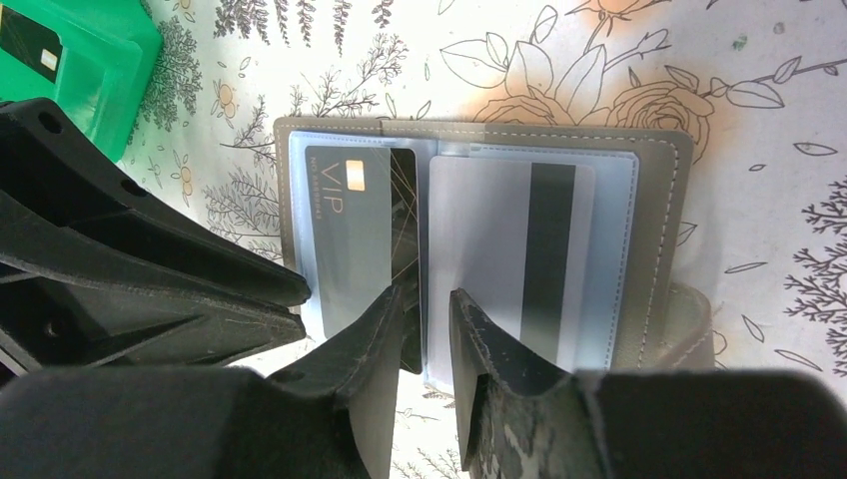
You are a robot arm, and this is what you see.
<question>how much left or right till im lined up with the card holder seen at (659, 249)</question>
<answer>Right by 66 mm</answer>
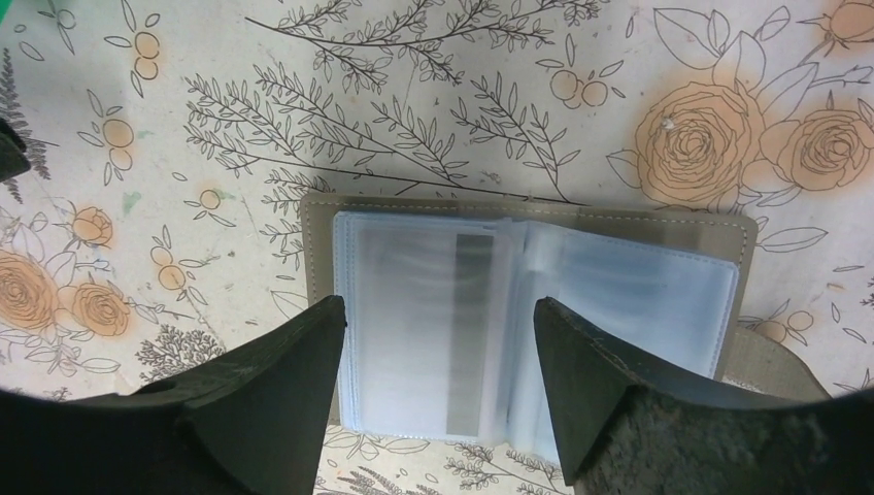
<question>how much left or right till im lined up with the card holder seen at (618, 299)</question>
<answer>Right by 62 mm</answer>
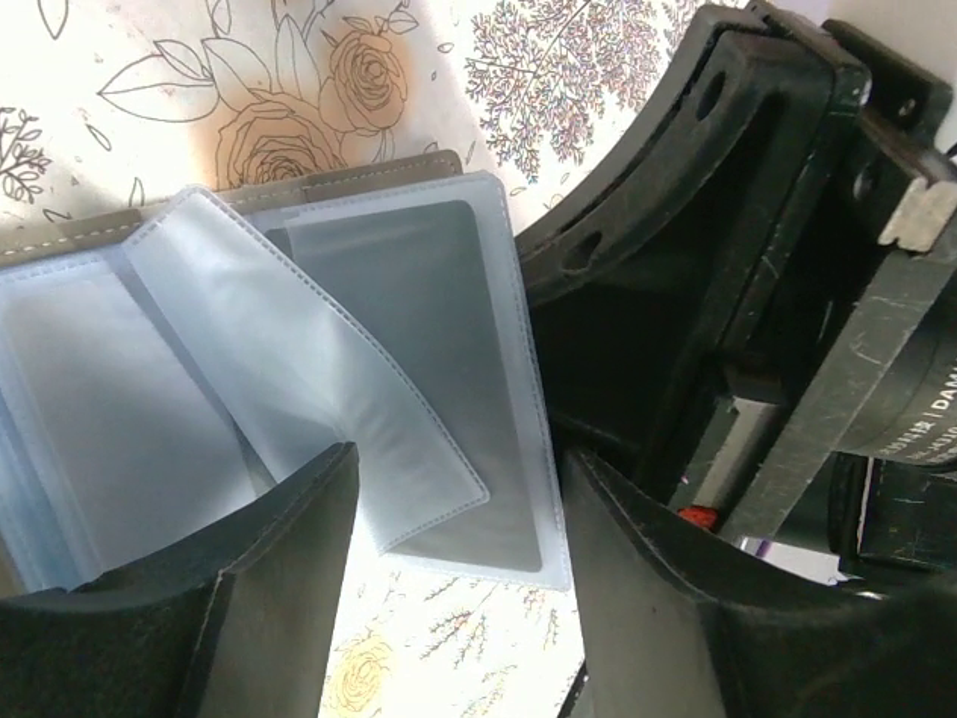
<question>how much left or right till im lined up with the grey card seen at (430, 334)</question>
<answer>Left by 6 mm</answer>
